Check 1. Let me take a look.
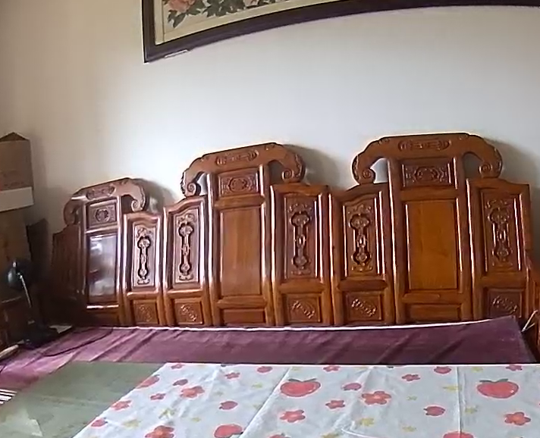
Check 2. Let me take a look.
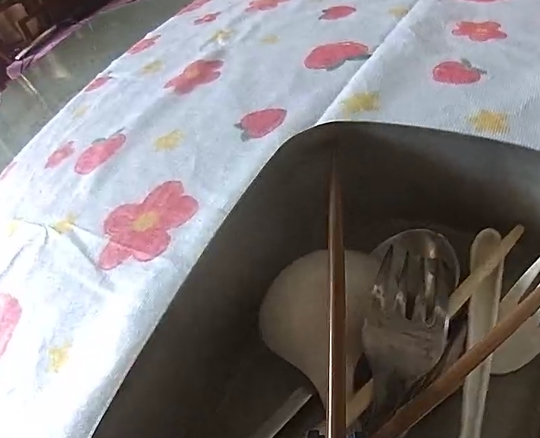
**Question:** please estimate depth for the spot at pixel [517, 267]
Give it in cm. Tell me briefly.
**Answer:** Looks like 17 centimetres.

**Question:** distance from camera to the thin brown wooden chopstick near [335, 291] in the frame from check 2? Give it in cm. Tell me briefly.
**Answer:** About 14 centimetres from the camera.

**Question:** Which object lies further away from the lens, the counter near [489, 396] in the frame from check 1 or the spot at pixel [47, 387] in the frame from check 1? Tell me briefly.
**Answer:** The spot at pixel [47, 387] in the frame from check 1 is the more distant one.

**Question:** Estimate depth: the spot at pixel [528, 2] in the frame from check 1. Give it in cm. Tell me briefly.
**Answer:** About 139 centimetres from the camera.

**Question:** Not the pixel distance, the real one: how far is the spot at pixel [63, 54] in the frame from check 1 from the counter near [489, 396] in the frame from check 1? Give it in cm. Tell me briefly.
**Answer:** Just about 240 centimetres.

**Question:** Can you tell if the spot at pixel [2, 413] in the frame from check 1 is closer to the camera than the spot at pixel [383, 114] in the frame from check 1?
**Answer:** Yes

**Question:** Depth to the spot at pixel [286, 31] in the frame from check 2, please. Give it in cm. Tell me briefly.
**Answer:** 42 centimetres, roughly.

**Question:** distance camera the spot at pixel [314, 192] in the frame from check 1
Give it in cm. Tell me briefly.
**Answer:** 170 centimetres or so.

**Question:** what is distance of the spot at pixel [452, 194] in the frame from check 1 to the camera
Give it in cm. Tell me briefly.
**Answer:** I'd say 151 centimetres.

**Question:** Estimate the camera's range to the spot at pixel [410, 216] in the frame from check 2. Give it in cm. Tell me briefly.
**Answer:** About 20 centimetres from the camera.

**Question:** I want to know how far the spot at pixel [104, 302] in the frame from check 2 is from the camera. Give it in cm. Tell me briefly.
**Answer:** Estimated at 24 centimetres.

